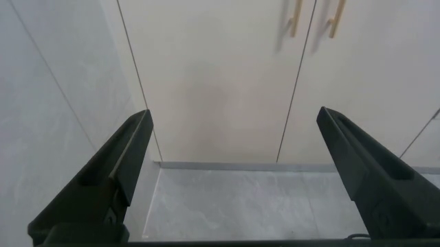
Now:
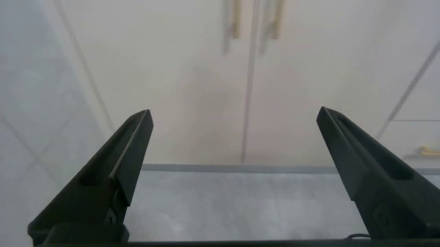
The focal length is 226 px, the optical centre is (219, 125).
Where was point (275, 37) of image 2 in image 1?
[331, 36]
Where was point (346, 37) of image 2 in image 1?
[401, 35]
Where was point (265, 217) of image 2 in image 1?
[299, 216]
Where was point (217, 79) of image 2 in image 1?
[266, 77]
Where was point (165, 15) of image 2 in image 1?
[224, 13]
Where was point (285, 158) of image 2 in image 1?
[320, 156]
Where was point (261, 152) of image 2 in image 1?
[297, 151]
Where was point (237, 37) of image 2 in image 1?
[293, 36]
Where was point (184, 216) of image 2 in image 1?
[217, 215]
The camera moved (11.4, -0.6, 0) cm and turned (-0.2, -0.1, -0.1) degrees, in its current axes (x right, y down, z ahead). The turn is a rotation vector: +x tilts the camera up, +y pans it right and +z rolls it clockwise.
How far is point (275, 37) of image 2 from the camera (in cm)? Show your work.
Same point in image 1: (331, 36)
Lens distortion: small
Without the rotation = (331, 36) rotated by (0.2, 0.1, 0.1) degrees = (332, 35)
Shift in x = 332 - 275 = 57 px
Pixels from centre = 332 - 219 = 113 px
Depth = (focal length * move right - pixels from centre * move ahead) / shift = (226 * 11.4 - 113 * 0) / 57 = (2576.4 - 0) / 57 = 2576.4 / 57 = 45.2 cm
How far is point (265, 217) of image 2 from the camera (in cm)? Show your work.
Same point in image 1: (299, 216)
Lens distortion: small
Without the rotation = (299, 216) rotated by (0.2, 0.1, 0.1) degrees = (299, 215)
Shift in x = 299 - 265 = 34 px
Pixels from centre = 299 - 219 = 80 px
Depth = (focal length * move right - pixels from centre * move ahead) / shift = (226 * 11.4 - 80 * 0) / 34 = (2576.4 - 0) / 34 = 2576.4 / 34 = 75.8 cm
